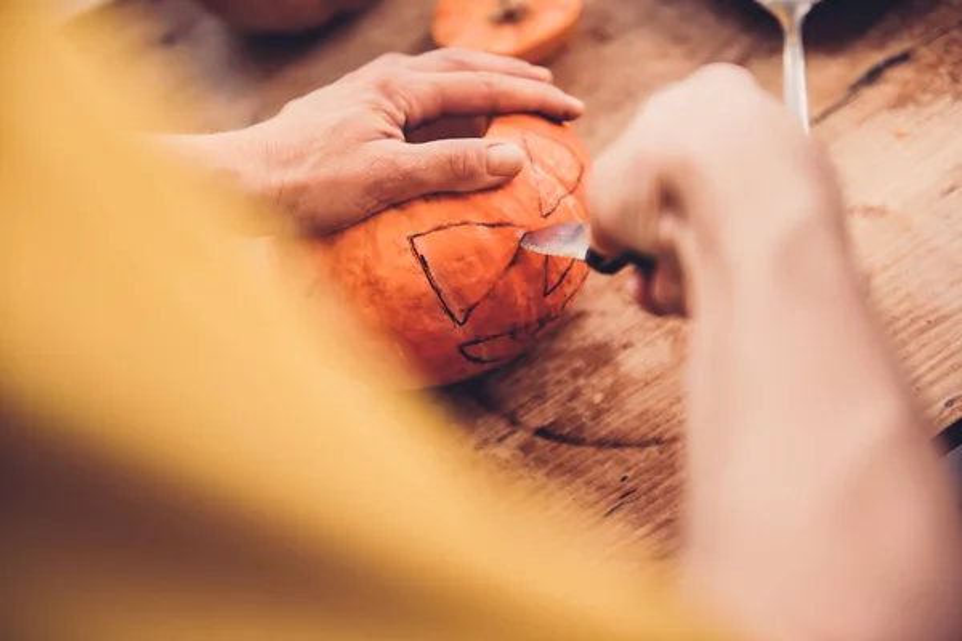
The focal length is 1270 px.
What is the distance between the camera and the pumpkin near (467, 263)?

~60.8 cm

Which is farther out, the knife or the spot at pixel (80, 310)?

The knife

Looking at this photo, what's the depth of the spot at pixel (909, 273)?

~65.1 cm

Estimate the distance from the camera to the spot at pixel (658, 395).

~64.5 cm

